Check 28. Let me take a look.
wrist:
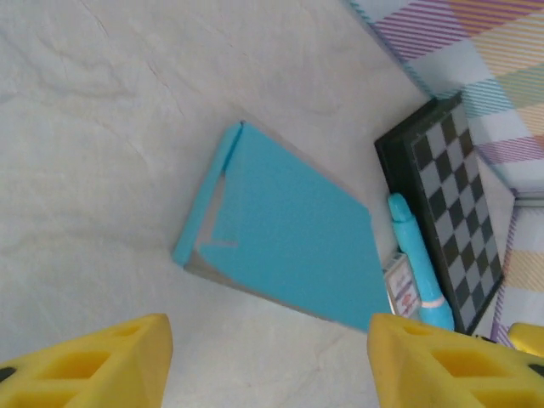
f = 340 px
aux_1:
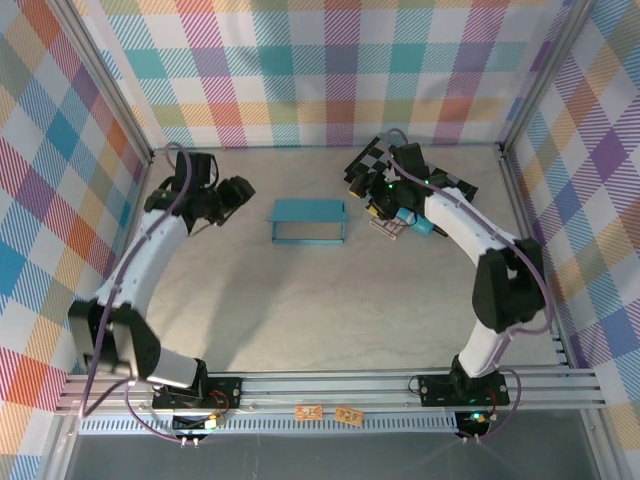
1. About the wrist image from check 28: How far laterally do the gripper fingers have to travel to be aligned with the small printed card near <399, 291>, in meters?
0.181 m to the right
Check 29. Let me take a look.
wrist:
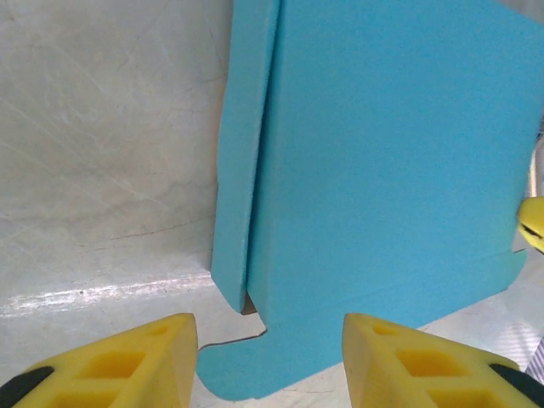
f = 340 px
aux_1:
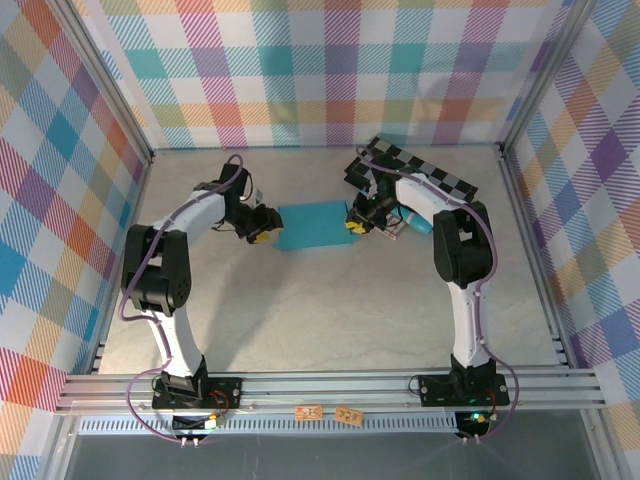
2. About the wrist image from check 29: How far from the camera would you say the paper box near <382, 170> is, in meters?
0.141 m
